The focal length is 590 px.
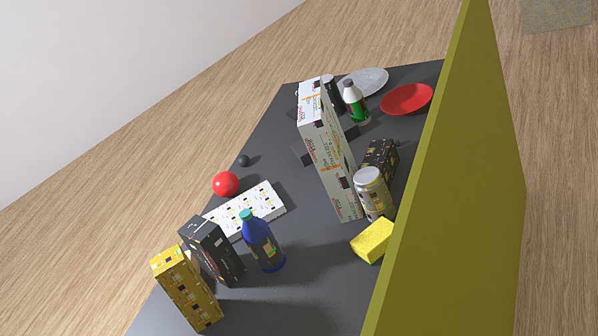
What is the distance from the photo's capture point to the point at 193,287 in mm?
1299

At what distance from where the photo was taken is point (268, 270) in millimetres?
1417

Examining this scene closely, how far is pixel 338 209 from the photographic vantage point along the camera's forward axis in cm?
144.1

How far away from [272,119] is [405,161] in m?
0.605

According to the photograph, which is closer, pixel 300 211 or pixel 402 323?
pixel 402 323

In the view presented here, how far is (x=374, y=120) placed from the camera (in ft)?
5.834

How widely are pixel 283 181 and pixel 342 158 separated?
1.084ft

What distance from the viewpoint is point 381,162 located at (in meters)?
1.480

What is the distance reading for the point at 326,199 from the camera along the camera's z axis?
1.565 m

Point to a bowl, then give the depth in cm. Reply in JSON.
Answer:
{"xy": [406, 99], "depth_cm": 179.4}

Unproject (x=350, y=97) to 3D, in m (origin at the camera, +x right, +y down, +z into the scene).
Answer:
(0.149, -0.208, 1.724)

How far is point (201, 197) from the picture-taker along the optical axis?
9.664 feet

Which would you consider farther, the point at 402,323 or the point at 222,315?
the point at 222,315

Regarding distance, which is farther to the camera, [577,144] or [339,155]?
[577,144]

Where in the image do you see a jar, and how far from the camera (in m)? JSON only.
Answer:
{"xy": [374, 194], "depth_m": 1.351}

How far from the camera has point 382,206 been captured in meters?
1.374

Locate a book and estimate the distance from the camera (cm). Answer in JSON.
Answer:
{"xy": [251, 199], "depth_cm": 165.2}

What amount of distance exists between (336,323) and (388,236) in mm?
227

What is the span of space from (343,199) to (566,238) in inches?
36.88

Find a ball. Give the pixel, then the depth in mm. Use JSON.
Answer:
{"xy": [243, 161], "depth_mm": 1819}

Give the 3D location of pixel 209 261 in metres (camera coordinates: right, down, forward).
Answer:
(-0.212, 0.220, 1.393)
